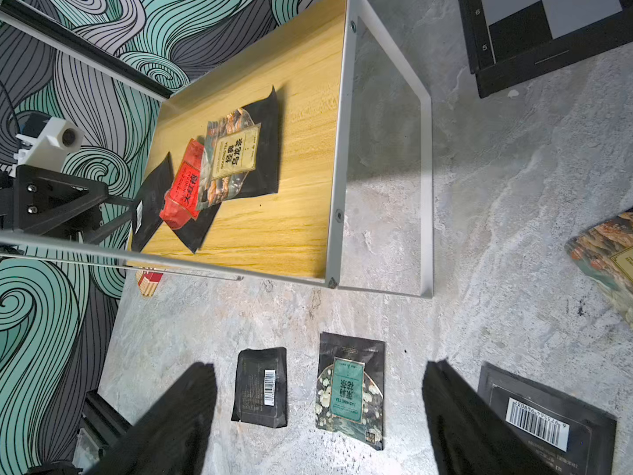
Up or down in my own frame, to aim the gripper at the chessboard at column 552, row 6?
Move up.
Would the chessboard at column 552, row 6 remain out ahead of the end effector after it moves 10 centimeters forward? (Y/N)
Y
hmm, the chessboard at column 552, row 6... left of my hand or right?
Measured against the claw, the chessboard at column 552, row 6 lies right.
